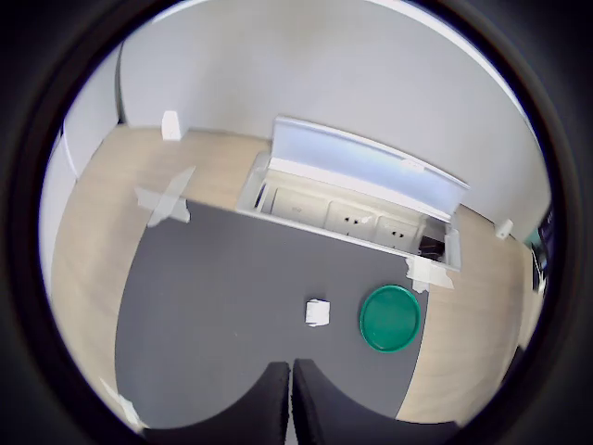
When you look at this photo, can you tell me which of the two, point x=374, y=362 or point x=182, y=227, is positioned farther away from the camera that took it?
1) point x=182, y=227 2) point x=374, y=362
=> 1
camera to point x=140, y=120 distance pls
1) 353 mm 2) 671 mm
=> 1
Looking at this photo, what's the depth of point x=289, y=63?
1) 505 mm 2) 244 mm 3) 118 mm
=> 2
does point x=373, y=285 exceed 100 mm in distance from the camera
1) No 2) Yes
=> 2
how far apart point x=140, y=120 and point x=374, y=362
1) 122 mm 2) 259 mm 3) 552 mm 4) 57 mm
=> 3
Say the depth of point x=367, y=338.
1) 1997 mm 2) 1020 mm 3) 266 mm 4) 521 mm
=> 3
How far away from the viewer does point x=198, y=193 sit?
1) 655 mm 2) 330 mm
=> 2
